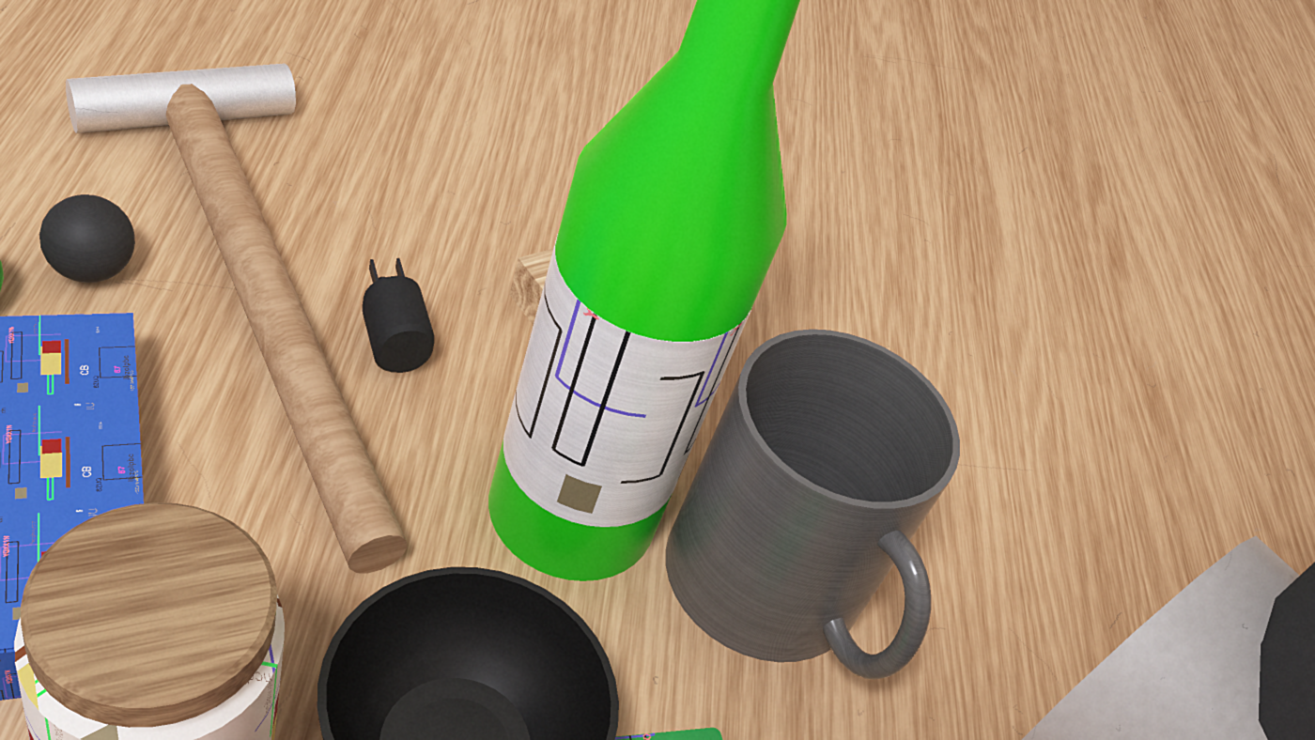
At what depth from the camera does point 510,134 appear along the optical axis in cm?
75.6

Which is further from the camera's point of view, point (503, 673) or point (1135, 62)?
point (1135, 62)

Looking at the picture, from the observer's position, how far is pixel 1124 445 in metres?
0.709

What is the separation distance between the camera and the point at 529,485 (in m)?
0.528

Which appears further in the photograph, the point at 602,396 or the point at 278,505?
the point at 278,505

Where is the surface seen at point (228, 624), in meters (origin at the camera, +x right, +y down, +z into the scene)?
(-0.122, 0.072, 0.373)

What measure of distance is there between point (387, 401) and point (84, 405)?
13.2 cm

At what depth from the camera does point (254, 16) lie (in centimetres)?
77.1

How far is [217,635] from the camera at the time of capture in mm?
370

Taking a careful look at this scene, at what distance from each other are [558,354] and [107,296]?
249 millimetres

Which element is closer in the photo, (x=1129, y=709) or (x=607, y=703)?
(x=1129, y=709)

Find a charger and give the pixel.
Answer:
(397, 321)

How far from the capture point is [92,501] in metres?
0.488

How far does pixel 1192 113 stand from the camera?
0.986m

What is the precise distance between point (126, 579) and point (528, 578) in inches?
8.12

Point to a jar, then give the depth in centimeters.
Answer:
(151, 630), 36.5 centimeters

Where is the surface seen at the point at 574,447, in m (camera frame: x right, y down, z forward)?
(-0.032, 0.030, 0.500)

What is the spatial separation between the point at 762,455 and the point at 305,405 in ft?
0.661

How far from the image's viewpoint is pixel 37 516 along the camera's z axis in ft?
1.568
